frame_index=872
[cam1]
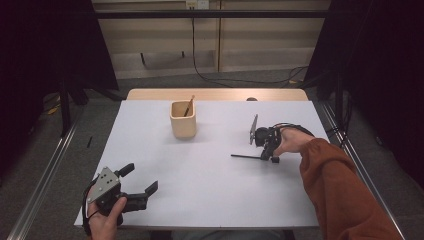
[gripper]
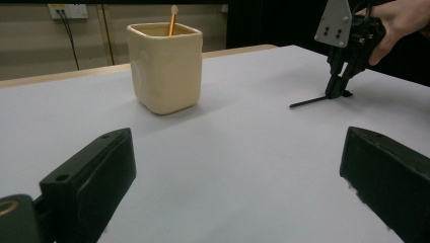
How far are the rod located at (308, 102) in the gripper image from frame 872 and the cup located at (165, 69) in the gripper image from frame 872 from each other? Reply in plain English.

The Euclidean distance from the rod located at (308, 102) in the gripper image from frame 872 to the cup located at (165, 69) in the gripper image from frame 872 measures 9.8 inches.

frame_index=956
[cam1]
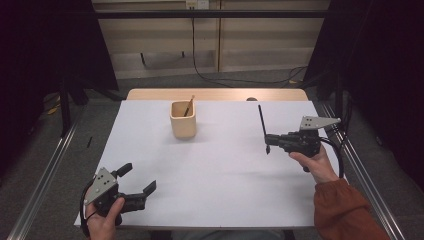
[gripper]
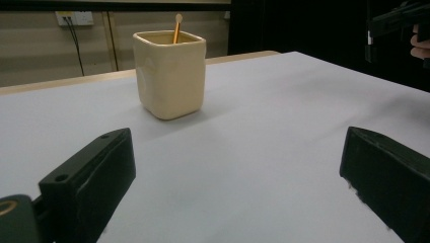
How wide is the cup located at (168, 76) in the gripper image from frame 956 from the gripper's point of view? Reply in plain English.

From the image, the width of the cup located at (168, 76) in the gripper image from frame 956 is estimated at 3.8 inches.

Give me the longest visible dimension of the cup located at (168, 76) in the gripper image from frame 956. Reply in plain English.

The true length of the cup located at (168, 76) in the gripper image from frame 956, not its pixel size, is 5.4 inches.

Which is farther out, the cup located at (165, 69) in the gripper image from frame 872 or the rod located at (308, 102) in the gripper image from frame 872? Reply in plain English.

Between the cup located at (165, 69) in the gripper image from frame 872 and the rod located at (308, 102) in the gripper image from frame 872, the one lying at greater depth is the rod.

